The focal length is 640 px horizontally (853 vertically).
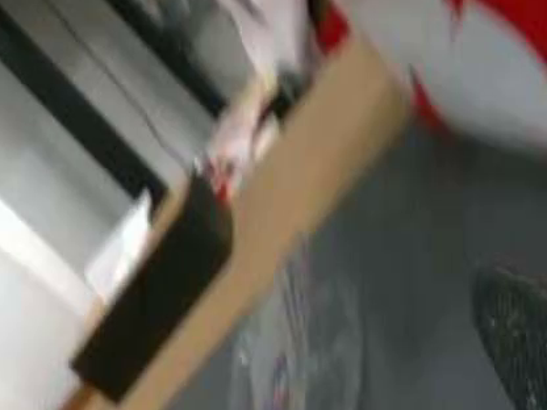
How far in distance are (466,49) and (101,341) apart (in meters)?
0.548

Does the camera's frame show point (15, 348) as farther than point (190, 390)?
Yes

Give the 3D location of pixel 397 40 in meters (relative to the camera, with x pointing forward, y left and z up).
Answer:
(0.365, -0.063, 0.066)

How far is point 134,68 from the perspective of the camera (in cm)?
133.1

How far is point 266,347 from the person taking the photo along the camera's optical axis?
0.543 metres

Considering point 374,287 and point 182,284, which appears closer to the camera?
point 374,287

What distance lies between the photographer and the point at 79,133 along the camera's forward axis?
0.969m

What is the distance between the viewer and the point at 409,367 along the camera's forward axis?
38.8 cm

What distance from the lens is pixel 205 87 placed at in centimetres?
146.5

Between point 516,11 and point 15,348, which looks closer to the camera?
point 516,11

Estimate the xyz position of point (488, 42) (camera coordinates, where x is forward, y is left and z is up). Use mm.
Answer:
(305, -91, 53)

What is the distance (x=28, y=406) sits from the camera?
3.164ft

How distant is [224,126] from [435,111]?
1.021 m

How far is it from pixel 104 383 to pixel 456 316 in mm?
511

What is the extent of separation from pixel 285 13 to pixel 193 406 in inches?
15.47

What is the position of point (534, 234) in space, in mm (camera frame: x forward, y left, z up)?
(368, -134, -13)

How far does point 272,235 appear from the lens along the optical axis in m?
0.667

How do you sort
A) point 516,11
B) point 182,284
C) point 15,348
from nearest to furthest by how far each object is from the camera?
point 516,11 < point 182,284 < point 15,348

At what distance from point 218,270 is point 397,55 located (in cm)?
39.1

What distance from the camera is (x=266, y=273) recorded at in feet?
2.060

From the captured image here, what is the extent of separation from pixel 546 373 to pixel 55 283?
853 mm

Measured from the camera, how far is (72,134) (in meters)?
0.966

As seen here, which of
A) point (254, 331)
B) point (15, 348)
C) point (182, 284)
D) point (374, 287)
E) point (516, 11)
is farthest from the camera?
point (15, 348)
